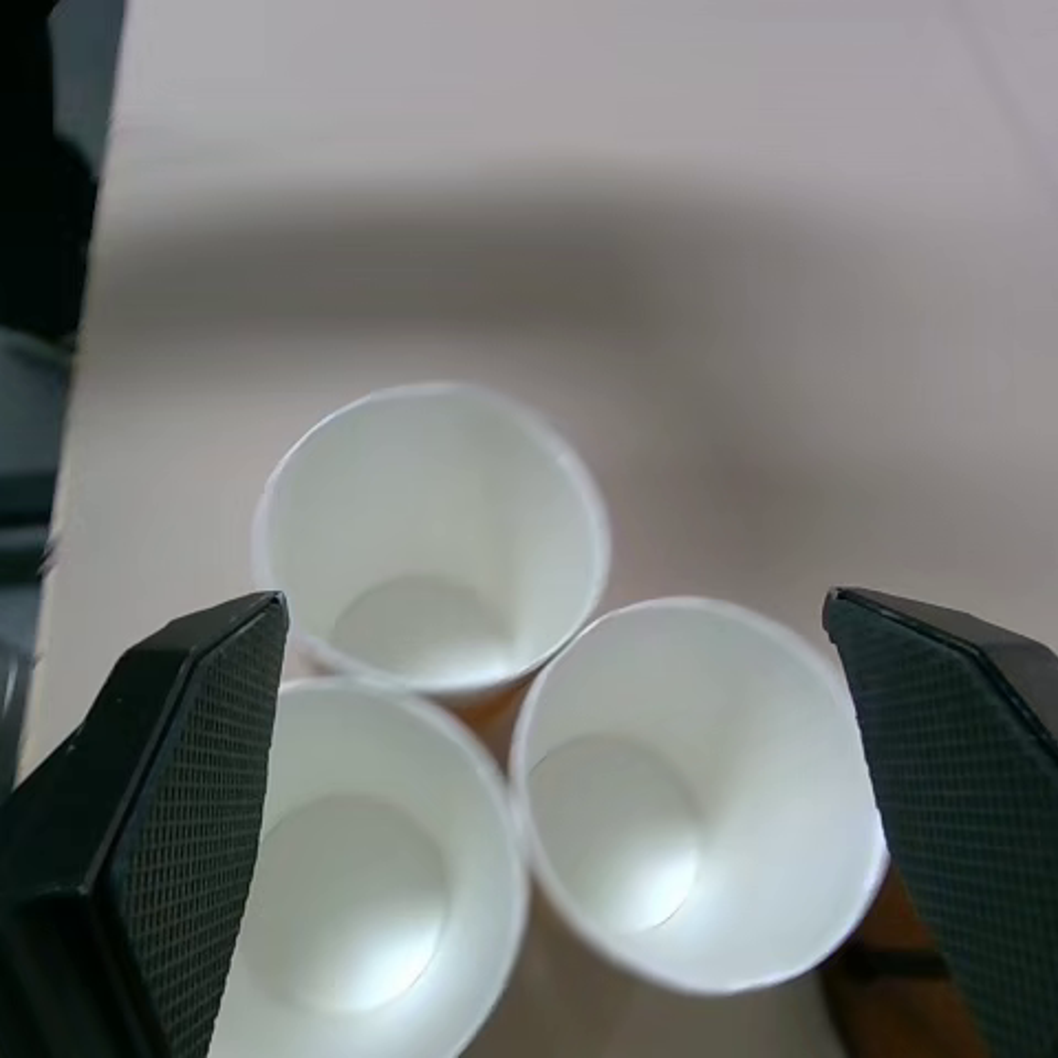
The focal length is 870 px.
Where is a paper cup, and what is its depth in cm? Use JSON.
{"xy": [699, 814], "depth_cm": 23.3}
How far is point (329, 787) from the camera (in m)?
0.226
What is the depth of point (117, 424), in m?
0.278
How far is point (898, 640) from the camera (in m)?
0.087
